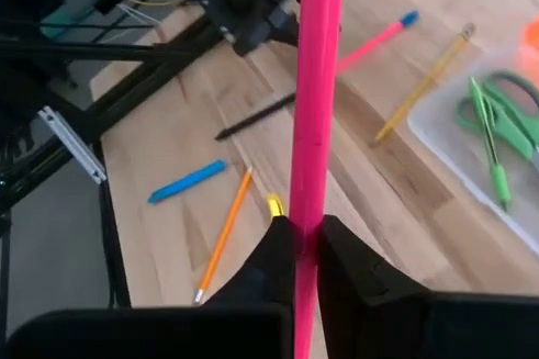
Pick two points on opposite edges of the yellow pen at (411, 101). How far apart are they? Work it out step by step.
Physical span ≈ 18.5 cm
Edge pixels: (376, 144), (474, 25)
Span in pixels = √((474 - 376)² + (144 - 25)²) = 154 px
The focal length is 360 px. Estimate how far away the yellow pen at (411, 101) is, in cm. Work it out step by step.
Distance from the camera = focal length × physical span / span in pixels = 360 × 18.5 / 154 = 43.2 cm
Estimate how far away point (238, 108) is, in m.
0.540
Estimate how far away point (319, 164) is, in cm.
9.3
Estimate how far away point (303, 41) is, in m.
0.085
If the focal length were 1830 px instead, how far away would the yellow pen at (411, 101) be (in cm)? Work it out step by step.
Distance from the camera = focal length × physical span / span in pixels = 1830 × 18.5 / 154 = 219.8 cm
